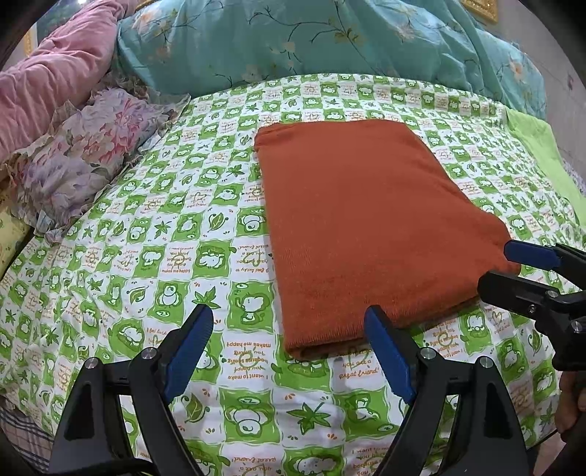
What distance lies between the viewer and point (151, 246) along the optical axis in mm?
229

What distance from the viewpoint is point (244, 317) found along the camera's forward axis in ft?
0.568

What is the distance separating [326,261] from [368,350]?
0.076 metres

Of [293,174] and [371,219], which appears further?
[293,174]

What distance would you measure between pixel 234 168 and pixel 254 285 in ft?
0.604

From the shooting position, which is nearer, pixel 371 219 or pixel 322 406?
pixel 322 406

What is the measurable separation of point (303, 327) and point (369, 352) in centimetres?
5.5

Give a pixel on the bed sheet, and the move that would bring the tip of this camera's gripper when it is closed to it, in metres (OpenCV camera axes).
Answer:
(147,234), offset (-0.174, -0.049, 0.110)

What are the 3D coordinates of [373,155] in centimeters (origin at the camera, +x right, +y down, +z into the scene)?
(10.0, -10.8, 24.1)

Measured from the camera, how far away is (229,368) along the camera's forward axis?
145 mm

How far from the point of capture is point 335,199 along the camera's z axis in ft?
0.666

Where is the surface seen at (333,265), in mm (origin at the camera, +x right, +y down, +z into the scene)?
(33, 14, 165)

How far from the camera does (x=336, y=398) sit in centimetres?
12.8

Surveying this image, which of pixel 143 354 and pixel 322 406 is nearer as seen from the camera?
pixel 143 354

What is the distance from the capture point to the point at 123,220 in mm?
260

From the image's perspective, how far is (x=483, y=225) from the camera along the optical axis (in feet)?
0.554

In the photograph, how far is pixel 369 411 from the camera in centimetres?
11.8

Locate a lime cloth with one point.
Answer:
(538, 147)

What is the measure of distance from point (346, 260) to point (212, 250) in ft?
0.427
